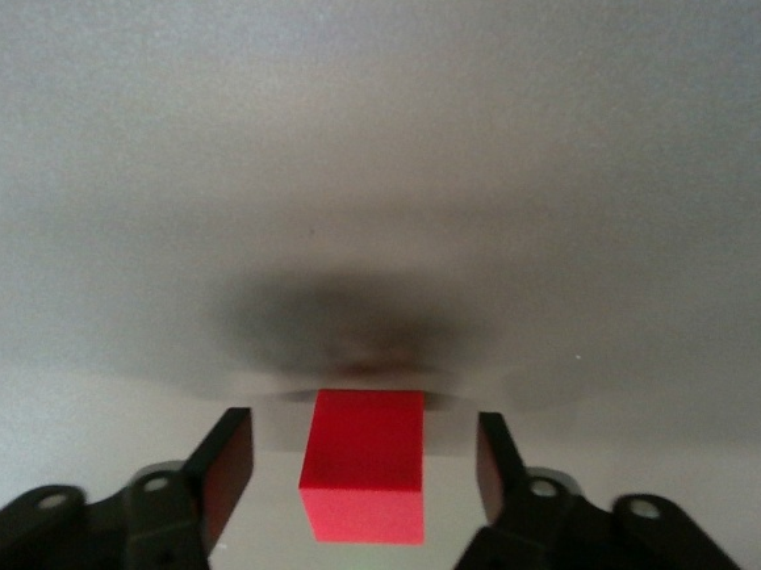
To fit around the red cube, the fingers should spread 3.2 centimetres.
The scene depth at the red cube is 13.2 centimetres.
